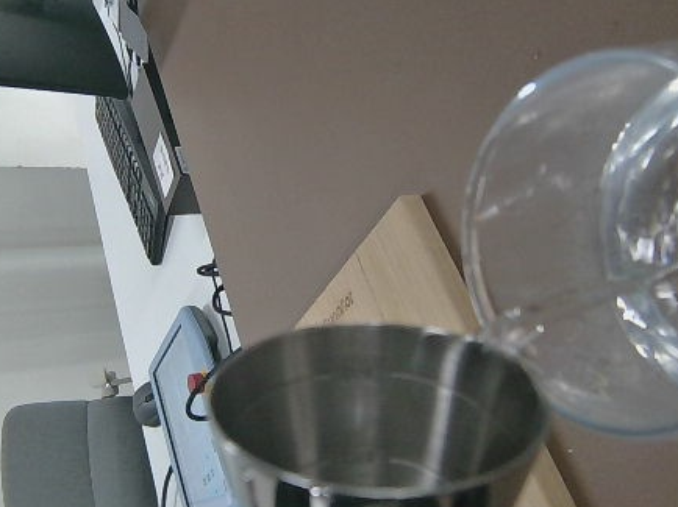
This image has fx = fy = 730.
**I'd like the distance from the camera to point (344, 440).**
23.3 cm

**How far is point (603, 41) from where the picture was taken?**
34.3 cm

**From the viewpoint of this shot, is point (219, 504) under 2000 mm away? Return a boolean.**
true

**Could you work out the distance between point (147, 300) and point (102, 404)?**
108.7 cm

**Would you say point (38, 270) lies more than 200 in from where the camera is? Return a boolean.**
false

